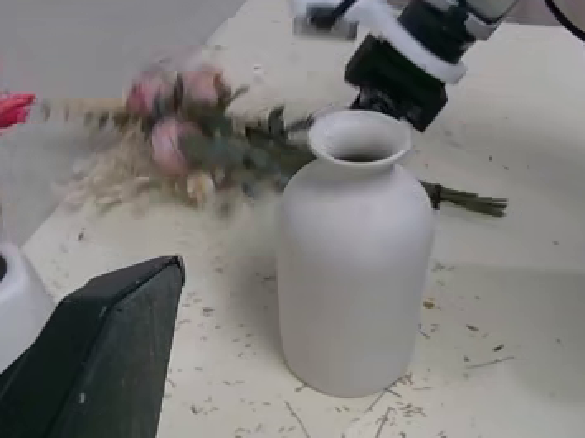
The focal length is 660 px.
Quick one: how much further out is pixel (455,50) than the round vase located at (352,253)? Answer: 11.4 cm
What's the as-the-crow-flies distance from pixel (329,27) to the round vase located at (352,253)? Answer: 17.8 cm
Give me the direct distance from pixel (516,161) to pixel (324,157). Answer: 28.8 cm
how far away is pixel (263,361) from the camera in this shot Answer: 35.5 cm
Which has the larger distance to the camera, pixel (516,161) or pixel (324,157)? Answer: pixel (516,161)
